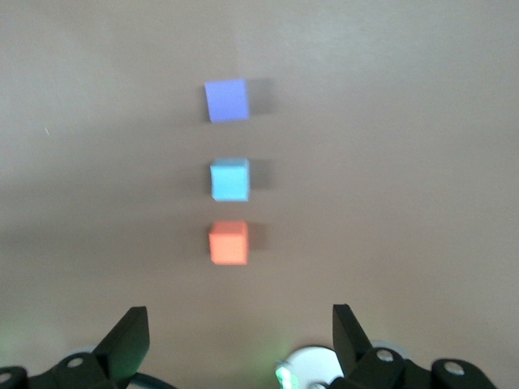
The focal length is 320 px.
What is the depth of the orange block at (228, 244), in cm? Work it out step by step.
True size ≈ 8.4 cm
Endpoints: (228, 221), (228, 264)
Size in the image = 264 − 221 = 43 px
Distance from the camera = focal length × true size ÷ size in the image = 320 × 8.4 ÷ 43 = 62.5 cm
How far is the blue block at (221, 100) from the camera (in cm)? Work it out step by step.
True size ≈ 6.5 cm
Endpoints: (207, 102), (248, 98)
Size in the image = √((248 − 207)² + (102 − 98)²) = 41 px
Distance from the camera = focal length × true size ÷ size in the image = 320 × 6.5 ÷ 41 = 50.7 cm
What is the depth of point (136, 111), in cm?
56.8
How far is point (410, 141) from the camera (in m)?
0.57
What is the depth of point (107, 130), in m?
0.58
